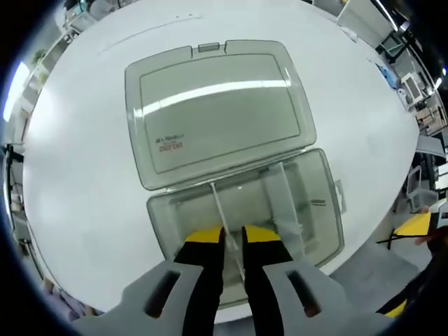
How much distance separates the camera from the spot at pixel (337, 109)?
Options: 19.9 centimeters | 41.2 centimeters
19.9 centimeters
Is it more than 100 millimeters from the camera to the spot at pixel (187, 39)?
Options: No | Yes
Yes
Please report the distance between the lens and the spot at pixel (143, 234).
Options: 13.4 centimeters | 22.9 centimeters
13.4 centimeters
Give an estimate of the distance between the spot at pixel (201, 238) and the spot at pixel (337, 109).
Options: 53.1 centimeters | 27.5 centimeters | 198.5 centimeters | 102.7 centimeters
27.5 centimeters
